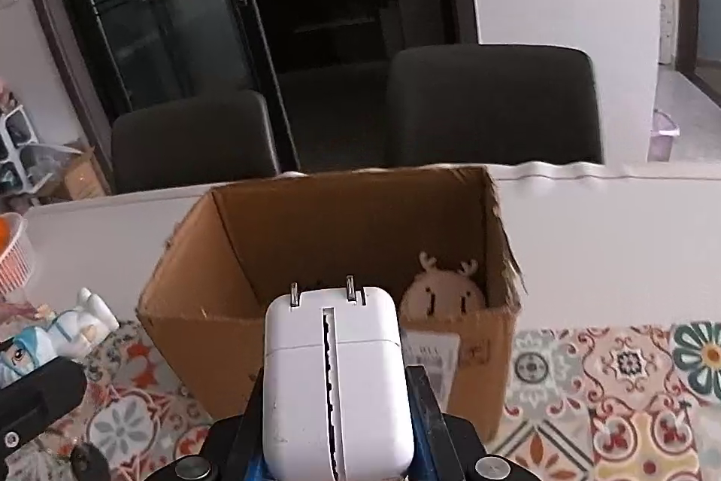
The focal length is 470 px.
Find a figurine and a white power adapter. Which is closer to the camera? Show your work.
Figurine: pixel (49, 346), depth ≈ 13.5 cm
White power adapter: pixel (334, 391), depth ≈ 9.0 cm
Comparison: 9.0 < 13.5
Closer: white power adapter
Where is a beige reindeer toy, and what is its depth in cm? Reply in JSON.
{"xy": [443, 293], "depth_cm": 36.9}
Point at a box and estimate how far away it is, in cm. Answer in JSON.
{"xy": [334, 263], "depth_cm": 41.5}
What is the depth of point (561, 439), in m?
0.308
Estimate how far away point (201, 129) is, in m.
0.758
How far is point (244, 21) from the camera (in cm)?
142.1
